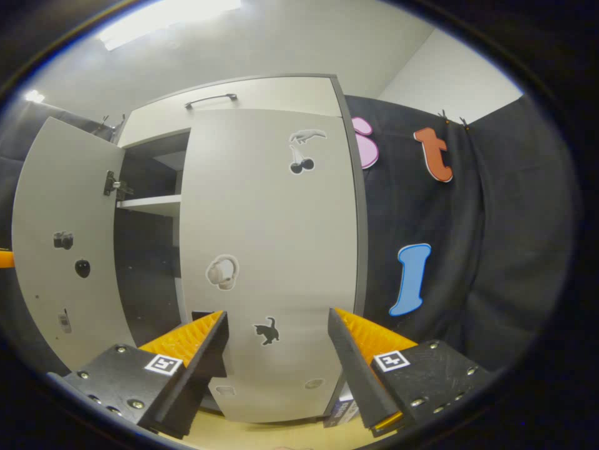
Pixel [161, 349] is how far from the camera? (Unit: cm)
That's 7.0 cm.
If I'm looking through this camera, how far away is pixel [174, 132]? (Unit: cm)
31.2 cm, roughly.
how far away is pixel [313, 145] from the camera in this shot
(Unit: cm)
That's 27.3 cm.
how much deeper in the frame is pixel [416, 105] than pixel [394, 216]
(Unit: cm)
Pixel [416, 105] sits 50.1 cm further back.
